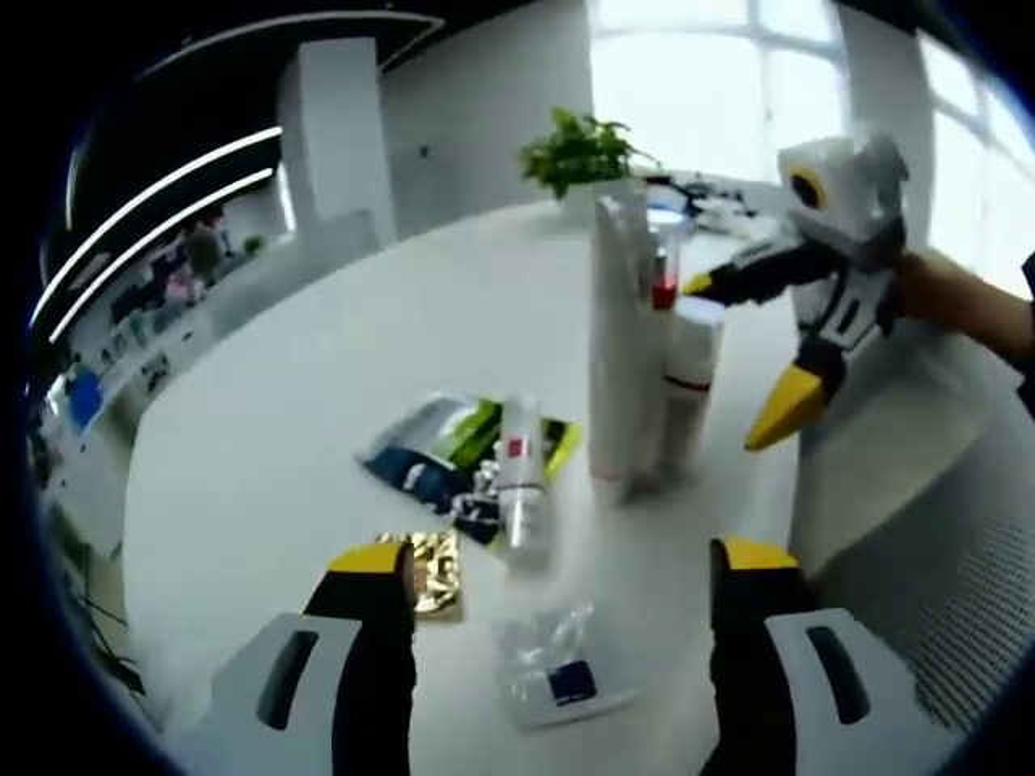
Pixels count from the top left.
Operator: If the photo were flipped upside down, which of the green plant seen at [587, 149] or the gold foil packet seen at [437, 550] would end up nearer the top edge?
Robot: the gold foil packet
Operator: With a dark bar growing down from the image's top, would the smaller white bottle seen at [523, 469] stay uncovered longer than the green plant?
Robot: yes
